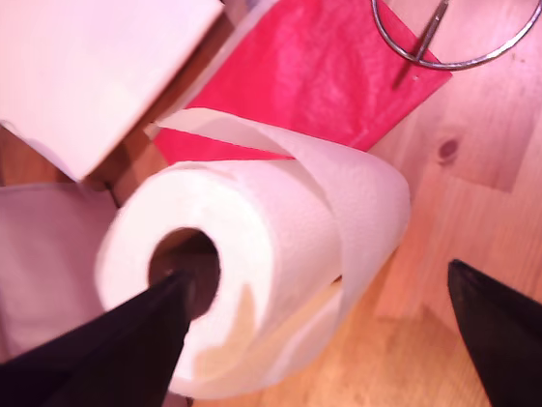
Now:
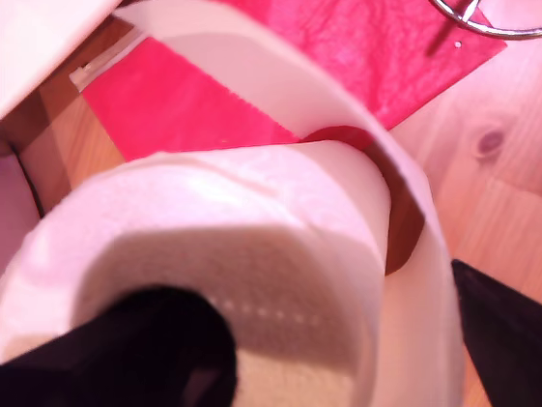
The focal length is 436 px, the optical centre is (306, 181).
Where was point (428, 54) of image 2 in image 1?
[394, 88]
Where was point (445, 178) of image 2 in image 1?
[417, 180]
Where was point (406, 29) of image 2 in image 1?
[376, 71]
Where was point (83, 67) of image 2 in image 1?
[152, 122]
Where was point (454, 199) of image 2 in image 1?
[425, 196]
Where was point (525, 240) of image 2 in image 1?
[483, 223]
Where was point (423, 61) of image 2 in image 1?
[391, 93]
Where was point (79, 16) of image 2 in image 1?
[147, 88]
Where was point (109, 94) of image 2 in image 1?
[171, 139]
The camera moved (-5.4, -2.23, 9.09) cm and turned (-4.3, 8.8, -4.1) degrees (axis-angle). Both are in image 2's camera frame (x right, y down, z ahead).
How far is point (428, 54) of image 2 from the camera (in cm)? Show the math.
Same point in image 1: (394, 88)
Lens distortion: small
Without the rotation = (394, 88) rotated by (4.3, -8.8, 4.1) degrees = (334, 60)
Disparity in x = 334 - 428 = -94 px
Pixels from centre = 334 - 306 = 28 px
Depth = (focal length · move right - pixels from centre · move ahead) / disparity = (436 · (-5.4) - 28 · 9.09) / (-94) = (-2354.4 - 254.52) / (-94) = -2608.92 / (-94) = 27.8 cm
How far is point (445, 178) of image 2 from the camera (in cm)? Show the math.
Same point in image 1: (417, 180)
Lens distortion: small
Without the rotation = (417, 180) rotated by (4.3, -8.8, 4.1) degrees = (349, 153)
Disparity in x = 349 - 445 = -96 px
Pixels from centre = 349 - 306 = 43 px
Depth = (focal length · move right - pixels from centre · move ahead) / disparity = (436 · (-5.4) - 43 · 9.09) / (-96) = (-2354.4 - 390.87) / (-96) = -2745.27 / (-96) = 28.6 cm
